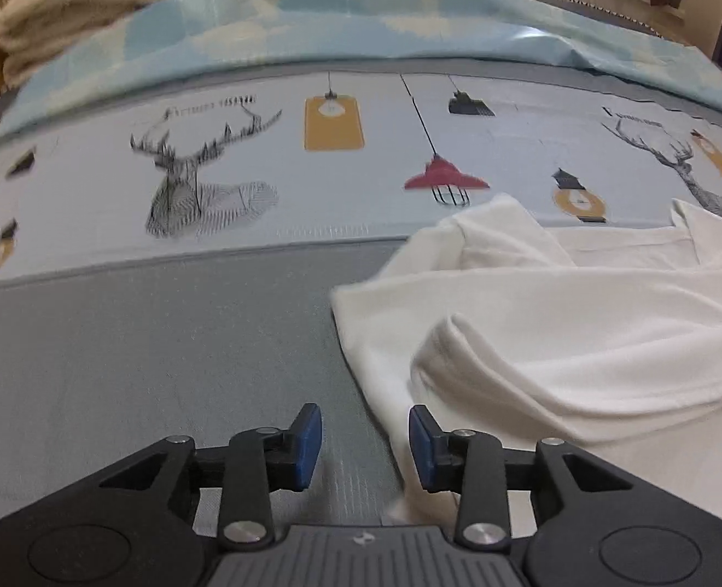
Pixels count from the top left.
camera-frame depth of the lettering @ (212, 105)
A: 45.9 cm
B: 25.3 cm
A: 45.9 cm
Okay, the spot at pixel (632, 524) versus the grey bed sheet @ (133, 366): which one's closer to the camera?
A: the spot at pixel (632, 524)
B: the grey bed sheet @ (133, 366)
A: the spot at pixel (632, 524)
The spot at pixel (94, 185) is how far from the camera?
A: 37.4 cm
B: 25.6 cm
A: 37.4 cm
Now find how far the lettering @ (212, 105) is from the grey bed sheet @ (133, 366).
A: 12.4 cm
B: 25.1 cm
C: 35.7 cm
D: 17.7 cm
C: 35.7 cm
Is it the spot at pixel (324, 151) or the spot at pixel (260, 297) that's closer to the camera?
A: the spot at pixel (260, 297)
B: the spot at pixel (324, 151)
A: the spot at pixel (260, 297)
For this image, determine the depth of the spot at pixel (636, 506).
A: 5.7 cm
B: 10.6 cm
A: 5.7 cm
